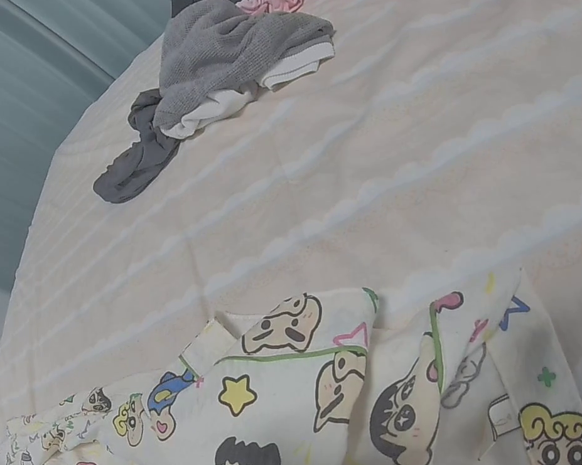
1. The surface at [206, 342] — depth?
roughly 8.2 inches
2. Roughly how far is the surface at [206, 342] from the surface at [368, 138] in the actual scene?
roughly 7.6 inches
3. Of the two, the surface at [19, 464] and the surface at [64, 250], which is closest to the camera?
the surface at [19, 464]
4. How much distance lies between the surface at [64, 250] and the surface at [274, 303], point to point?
roughly 19.8 inches
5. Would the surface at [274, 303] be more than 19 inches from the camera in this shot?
nope
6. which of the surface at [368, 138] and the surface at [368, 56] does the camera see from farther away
the surface at [368, 56]
